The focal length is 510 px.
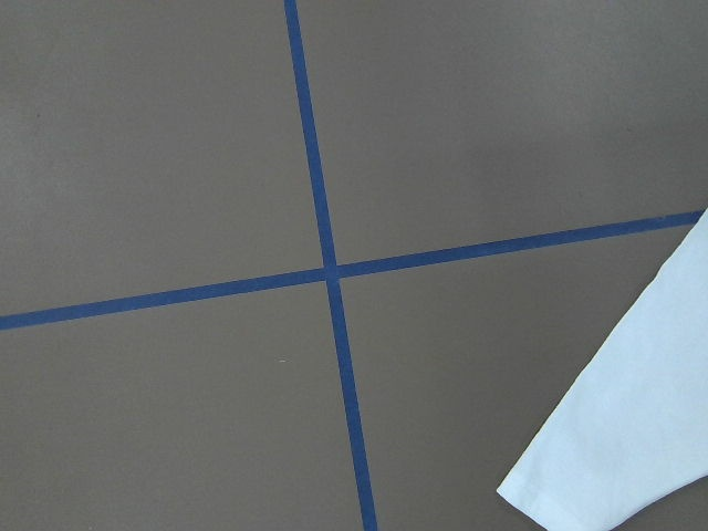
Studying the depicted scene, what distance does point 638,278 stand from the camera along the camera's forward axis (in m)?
0.397

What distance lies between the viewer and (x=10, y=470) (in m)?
0.361

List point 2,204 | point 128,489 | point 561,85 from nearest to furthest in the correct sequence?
point 128,489
point 2,204
point 561,85

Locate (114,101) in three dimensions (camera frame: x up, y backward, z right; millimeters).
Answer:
(132, -404, -189)

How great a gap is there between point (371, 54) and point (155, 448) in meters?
0.344

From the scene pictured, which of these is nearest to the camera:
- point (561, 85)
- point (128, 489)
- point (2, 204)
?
point (128, 489)

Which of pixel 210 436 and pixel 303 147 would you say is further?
pixel 303 147

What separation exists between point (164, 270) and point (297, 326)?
4.26 inches

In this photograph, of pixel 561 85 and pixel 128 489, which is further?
pixel 561 85

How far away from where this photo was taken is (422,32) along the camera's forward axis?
42.2 centimetres

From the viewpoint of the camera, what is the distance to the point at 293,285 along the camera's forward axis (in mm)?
387

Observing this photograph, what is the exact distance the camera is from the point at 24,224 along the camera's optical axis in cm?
38.8

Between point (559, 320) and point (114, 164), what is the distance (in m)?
0.361

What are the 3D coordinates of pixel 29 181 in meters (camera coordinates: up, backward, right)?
(0.066, -0.392, -0.249)

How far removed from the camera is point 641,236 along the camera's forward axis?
0.402m

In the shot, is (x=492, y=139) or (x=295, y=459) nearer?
(x=295, y=459)

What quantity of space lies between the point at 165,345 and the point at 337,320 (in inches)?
5.03

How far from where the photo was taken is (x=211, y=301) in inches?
15.10

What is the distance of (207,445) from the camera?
36.8cm

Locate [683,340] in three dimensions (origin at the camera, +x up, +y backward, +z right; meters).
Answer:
(-0.055, -0.390, 0.249)

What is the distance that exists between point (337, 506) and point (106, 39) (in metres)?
0.402

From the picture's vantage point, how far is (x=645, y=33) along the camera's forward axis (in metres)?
0.430
